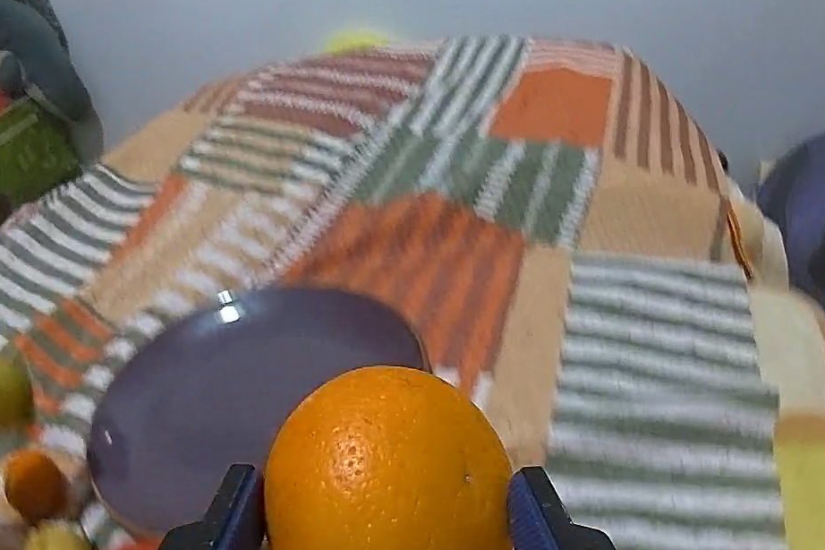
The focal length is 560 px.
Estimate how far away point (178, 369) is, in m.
0.325
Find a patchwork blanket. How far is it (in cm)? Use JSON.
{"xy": [530, 197], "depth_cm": 43.1}
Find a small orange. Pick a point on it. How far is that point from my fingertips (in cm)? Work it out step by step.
Where the fingertips would meet: at (386, 497), depth ≈ 12.9 cm
Small orange: at (386, 476), depth ≈ 10.2 cm
Forward = object depth - fingertip depth = 10.2 - 12.9 = -2.7 cm
Right of the fingertips ≈ 0.0 cm
Down from the fingertips ≈ -1.2 cm
Total distance = √(forward² + right² + down²) = √((-2.7)² + 0.0² + (-1.2)²) = 3.0 cm
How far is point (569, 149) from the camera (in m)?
0.448
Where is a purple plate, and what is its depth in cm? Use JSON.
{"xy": [207, 395], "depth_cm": 30.9}
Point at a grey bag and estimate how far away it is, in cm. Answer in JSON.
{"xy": [812, 189], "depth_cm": 98.7}
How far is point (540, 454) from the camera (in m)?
0.249
